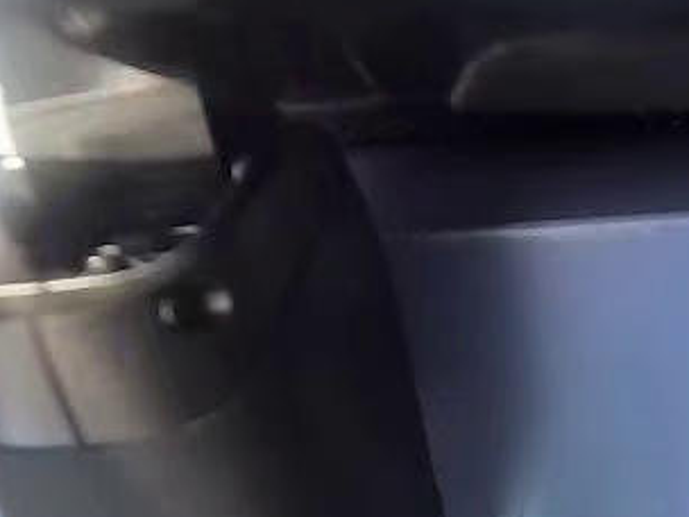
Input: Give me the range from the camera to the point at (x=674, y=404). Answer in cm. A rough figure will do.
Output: 6 cm.
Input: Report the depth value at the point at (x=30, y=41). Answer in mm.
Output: 60 mm.
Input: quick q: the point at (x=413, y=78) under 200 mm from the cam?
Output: Yes.
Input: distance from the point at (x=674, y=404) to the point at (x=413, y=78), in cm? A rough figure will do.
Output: 4 cm.
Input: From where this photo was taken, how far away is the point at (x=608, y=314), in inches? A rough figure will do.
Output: 2 in.
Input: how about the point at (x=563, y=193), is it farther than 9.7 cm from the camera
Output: No.
